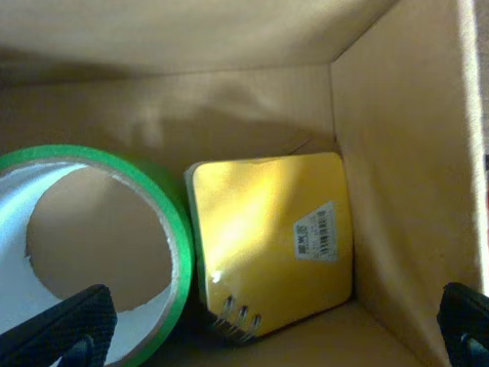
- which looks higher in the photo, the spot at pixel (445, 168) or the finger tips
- The spot at pixel (445, 168).
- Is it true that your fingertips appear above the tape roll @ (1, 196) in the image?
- No.
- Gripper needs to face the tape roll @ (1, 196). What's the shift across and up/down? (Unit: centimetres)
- Left by 10.7 cm, then up by 1.2 cm.
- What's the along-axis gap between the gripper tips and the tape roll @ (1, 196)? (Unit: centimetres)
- 4.0 cm.
